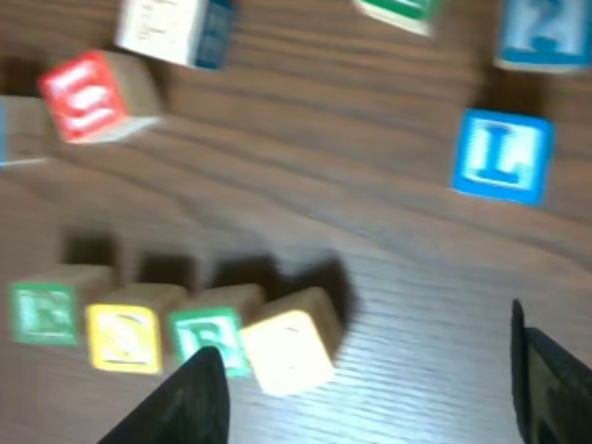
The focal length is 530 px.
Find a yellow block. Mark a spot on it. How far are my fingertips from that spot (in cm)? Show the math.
Where the fingertips would meet: pixel (354, 384), depth ≈ 9.5 cm
Yellow block: pixel (122, 323), depth ≈ 22.5 cm
Forward = object depth - fingertip depth = 22.5 - 9.5 = 13.0 cm
Right of the fingertips ≈ -9.9 cm
Down from the fingertips ≈ 2.2 cm
Straight-line distance = √(forward² + right² + down²) = √(13.0² + (-9.9)² + 2.2²) = 16.5 cm
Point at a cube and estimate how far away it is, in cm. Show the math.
Pixel: (504, 148)
Edges: (458, 150), (547, 163)
Size in the image = √((547 - 458)² + (163 - 150)²) = 90 px
True size ≈ 3.1 cm
Depth = focal length · true size / size in the image = 530 · 3.1 / 90 = 18.3 cm
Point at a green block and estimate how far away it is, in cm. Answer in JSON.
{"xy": [205, 328], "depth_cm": 21.6}
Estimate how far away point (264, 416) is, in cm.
25.1
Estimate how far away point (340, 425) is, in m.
0.244
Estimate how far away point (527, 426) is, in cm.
9.2
